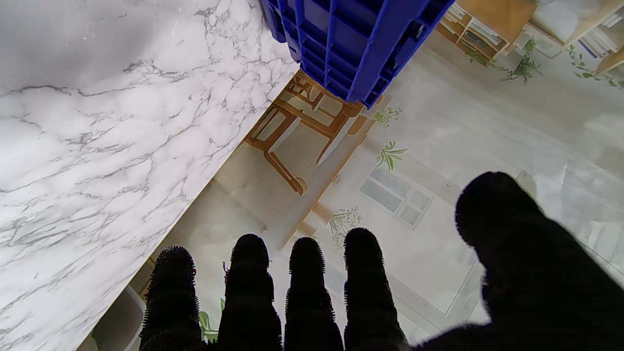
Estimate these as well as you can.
Operator: What's the distance from my viewpoint to the spot at column 411, row 209? Answer in meters. Return JSON.
Robot: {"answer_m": 0.62}
Operator: What's the distance from my viewpoint to the spot at column 444, row 92? Answer in meters. Return JSON.
Robot: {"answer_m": 0.73}
Operator: What's the distance from my viewpoint to the spot at column 79, row 142? Answer in meters. Return JSON.
Robot: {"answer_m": 0.19}
Operator: What's the distance from my viewpoint to the spot at column 39, row 138? Answer in meters. Return JSON.
Robot: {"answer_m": 0.16}
Operator: What's the distance from my viewpoint to the spot at column 279, row 299? Answer in meters. Return JSON.
Robot: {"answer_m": 0.59}
Operator: What's the distance from my viewpoint to the spot at column 183, row 54? Answer in meters. Return JSON.
Robot: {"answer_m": 0.22}
